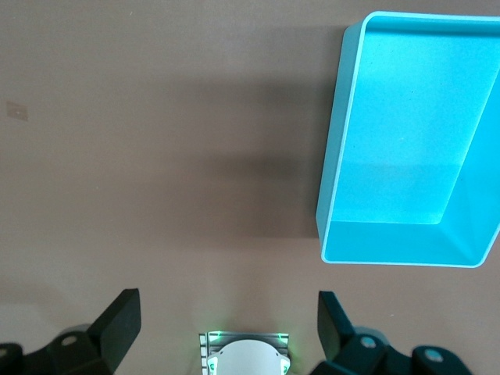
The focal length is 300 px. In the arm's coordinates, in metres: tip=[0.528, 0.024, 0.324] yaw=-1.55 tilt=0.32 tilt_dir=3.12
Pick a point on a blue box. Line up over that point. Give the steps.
Blue box: pixel (410, 189)
Where the gripper would land: (244, 137)
Offset right in the image ≈ 0.273 m
Offset up in the image ≈ -0.092 m
Image right, in the arm's axes = (cos(yaw), sin(yaw)) = (cos(-1.55), sin(-1.55)) = (0.021, -1.000)
Image up, in the arm's axes = (-sin(yaw), cos(yaw)) = (1.000, 0.021)
Move = offset right × image right + offset up × image up = 0.273 × (0.021, -1.000) + (-0.092) × (1.000, 0.021) = (-0.086, -0.275) m
New position = tip + move = (0.528, 0.024) + (-0.086, -0.275) = (0.442, -0.251) m
Distance to move = √((-0.086)² + (-0.275)²) = 0.288 m
Lined up before moving (within 0.02 m)? 0.288 ≥ 0.02, so no
